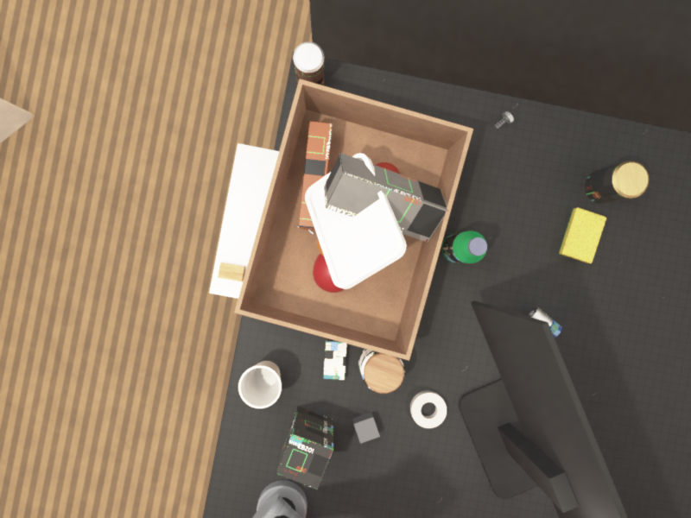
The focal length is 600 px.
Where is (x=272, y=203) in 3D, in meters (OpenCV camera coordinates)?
(-0.126, -0.096, 1.027)

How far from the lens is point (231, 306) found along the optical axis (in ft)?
6.820

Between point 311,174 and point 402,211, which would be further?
point 311,174

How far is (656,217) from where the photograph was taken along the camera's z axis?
1.175 m

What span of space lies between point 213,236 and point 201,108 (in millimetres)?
447

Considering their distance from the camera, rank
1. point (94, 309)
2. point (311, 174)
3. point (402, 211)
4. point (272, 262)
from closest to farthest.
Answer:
point (402, 211)
point (311, 174)
point (272, 262)
point (94, 309)

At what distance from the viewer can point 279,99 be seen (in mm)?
2082

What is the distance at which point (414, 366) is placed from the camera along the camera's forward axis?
1160 millimetres

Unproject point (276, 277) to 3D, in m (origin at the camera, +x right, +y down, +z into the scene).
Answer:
(-0.132, 0.036, 1.148)

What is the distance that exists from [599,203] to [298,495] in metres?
0.804

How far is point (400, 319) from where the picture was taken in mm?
1156

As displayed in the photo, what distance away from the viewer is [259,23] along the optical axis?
2.079m

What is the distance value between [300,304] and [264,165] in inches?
10.91

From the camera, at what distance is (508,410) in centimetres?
115.6

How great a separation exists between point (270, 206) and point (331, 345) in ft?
0.969

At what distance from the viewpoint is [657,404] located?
117.6 centimetres

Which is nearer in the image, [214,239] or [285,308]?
[285,308]
